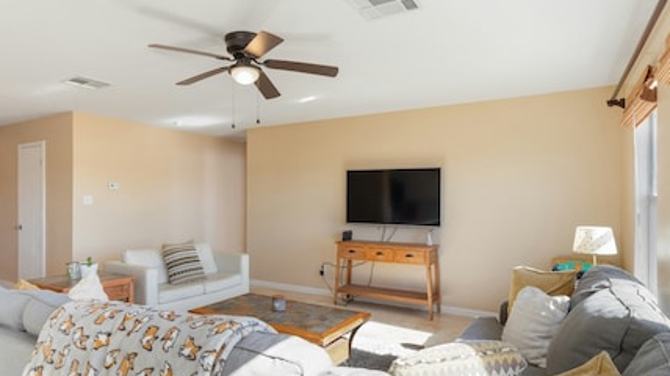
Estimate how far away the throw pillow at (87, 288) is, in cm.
228.7
